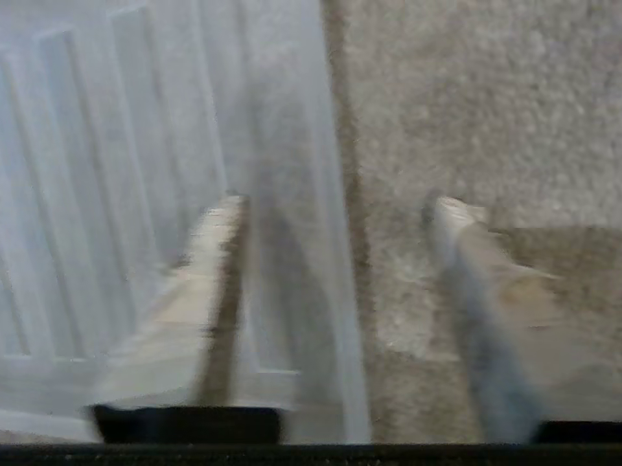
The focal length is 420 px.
(1) How far back from the lens is the point at x=232, y=143?
Solution: Roughly 149 mm from the viewpoint.
(2) what is distance of the point at x=41, y=328 to the camera
Solution: Depth: 200 mm.
(3) Depth to the point at x=38, y=225, please.
Solution: I'd estimate 185 mm.
